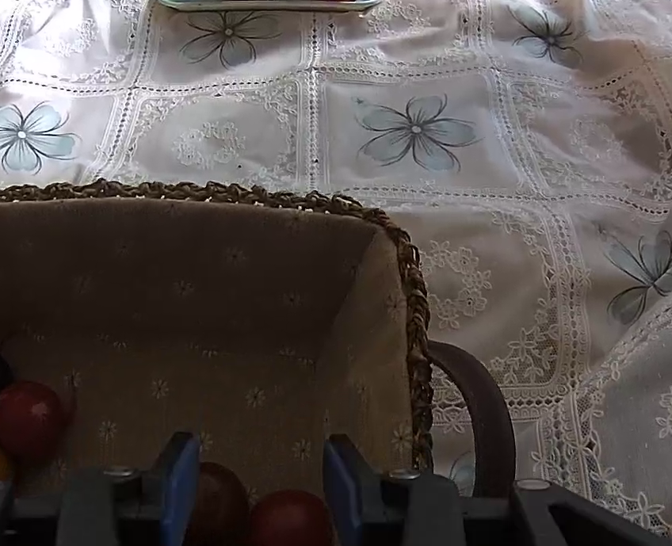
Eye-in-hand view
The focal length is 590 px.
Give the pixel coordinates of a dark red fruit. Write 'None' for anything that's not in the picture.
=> [215, 496]
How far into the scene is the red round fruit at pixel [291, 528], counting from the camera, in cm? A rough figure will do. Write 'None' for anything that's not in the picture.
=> approx. 23 centimetres
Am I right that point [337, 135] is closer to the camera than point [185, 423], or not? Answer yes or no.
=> no
